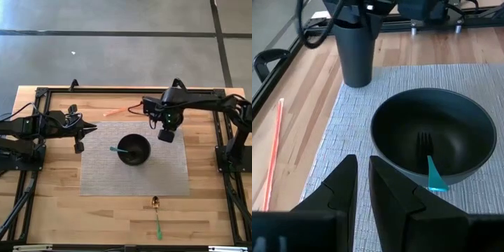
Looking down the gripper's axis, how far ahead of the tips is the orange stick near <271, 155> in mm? 283 mm
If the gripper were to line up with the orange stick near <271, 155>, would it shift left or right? left
